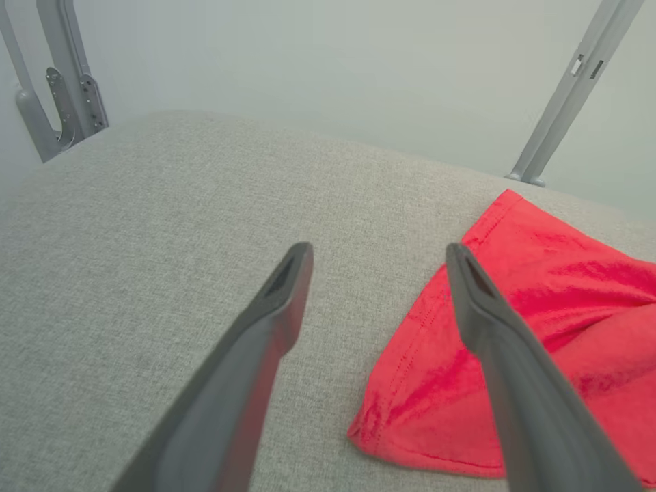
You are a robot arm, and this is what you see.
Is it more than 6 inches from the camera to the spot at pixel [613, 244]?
yes
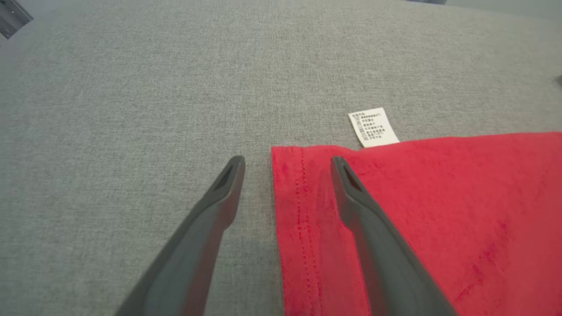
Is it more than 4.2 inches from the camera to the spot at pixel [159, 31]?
yes
